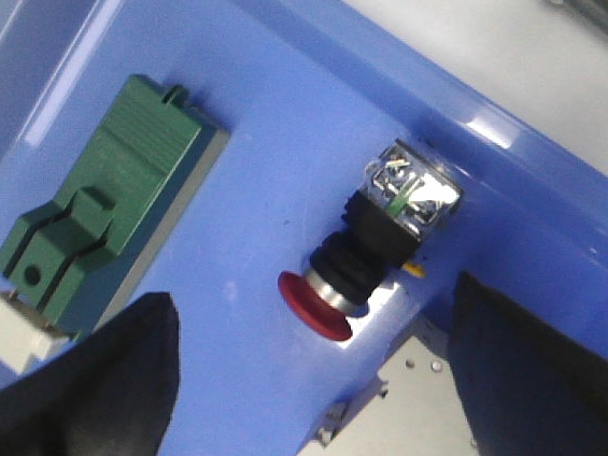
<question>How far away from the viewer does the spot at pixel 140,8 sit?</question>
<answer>about 10.2 in</answer>
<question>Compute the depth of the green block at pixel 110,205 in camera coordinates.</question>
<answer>about 9.2 in</answer>
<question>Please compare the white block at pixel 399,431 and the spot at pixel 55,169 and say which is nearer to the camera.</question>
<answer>the white block at pixel 399,431</answer>
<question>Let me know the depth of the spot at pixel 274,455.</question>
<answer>about 10.0 in</answer>
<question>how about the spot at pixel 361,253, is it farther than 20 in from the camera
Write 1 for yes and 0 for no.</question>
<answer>0</answer>
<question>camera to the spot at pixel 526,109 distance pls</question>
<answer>about 8.5 in</answer>
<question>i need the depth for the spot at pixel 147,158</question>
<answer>about 9.1 in</answer>
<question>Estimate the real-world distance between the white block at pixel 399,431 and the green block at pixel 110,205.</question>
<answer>about 6.0 in</answer>
